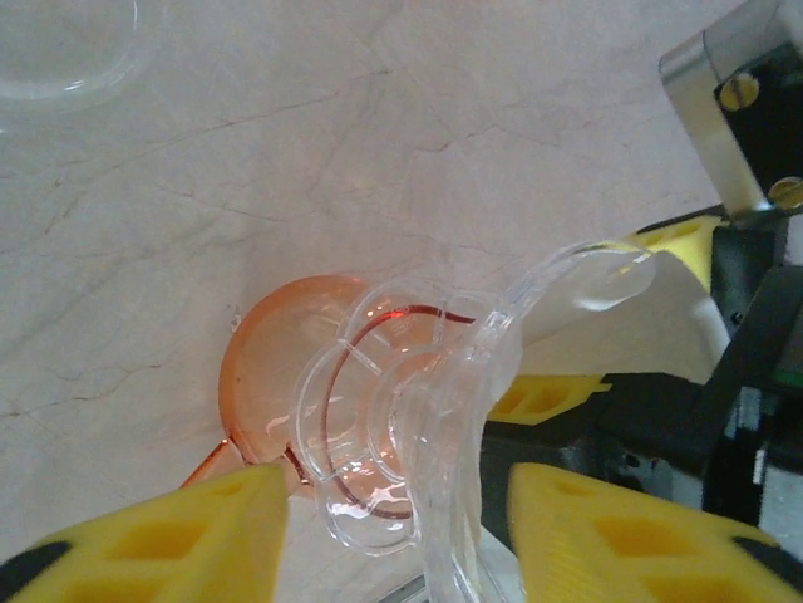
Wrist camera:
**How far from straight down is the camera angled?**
33 deg.

